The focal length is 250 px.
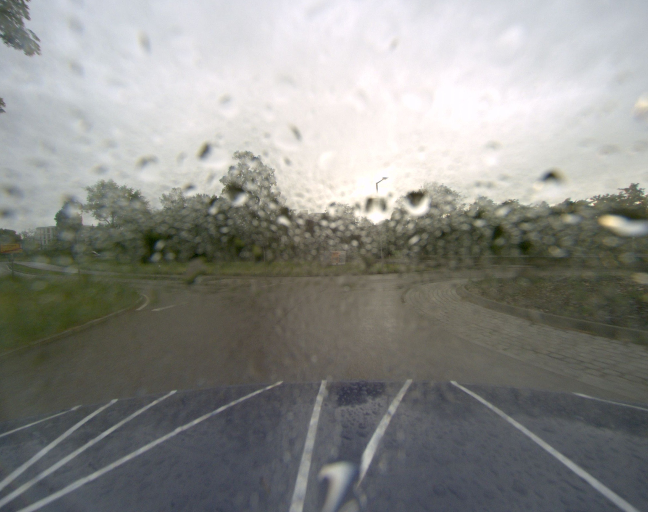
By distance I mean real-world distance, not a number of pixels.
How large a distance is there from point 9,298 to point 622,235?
41.9 m

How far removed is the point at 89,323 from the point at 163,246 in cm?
5706

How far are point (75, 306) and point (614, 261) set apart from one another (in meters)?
38.0

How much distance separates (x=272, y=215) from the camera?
191 ft

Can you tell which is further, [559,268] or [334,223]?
[334,223]

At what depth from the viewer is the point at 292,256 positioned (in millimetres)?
69092

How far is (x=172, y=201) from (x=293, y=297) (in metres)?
55.8

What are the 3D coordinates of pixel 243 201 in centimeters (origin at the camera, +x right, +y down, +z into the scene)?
(-1462, -994, 4558)

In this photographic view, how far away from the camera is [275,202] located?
50.3 m

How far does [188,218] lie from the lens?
167ft

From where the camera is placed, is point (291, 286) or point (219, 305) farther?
point (291, 286)

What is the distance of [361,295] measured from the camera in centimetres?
1058

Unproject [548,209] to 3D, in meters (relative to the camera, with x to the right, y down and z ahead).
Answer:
(26.28, -5.42, 29.34)

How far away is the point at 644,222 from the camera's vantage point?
965 inches

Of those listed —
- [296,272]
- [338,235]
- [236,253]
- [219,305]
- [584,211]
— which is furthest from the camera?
[338,235]

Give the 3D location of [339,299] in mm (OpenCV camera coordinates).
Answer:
(575, 1660, 9539)

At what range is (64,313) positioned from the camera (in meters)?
6.30

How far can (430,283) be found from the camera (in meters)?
13.9

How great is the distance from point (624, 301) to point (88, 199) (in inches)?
4043

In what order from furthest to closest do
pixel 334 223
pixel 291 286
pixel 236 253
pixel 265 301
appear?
pixel 334 223, pixel 236 253, pixel 291 286, pixel 265 301

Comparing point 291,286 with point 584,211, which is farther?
point 584,211

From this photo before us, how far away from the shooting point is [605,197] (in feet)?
103

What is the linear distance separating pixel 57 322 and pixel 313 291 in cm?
865
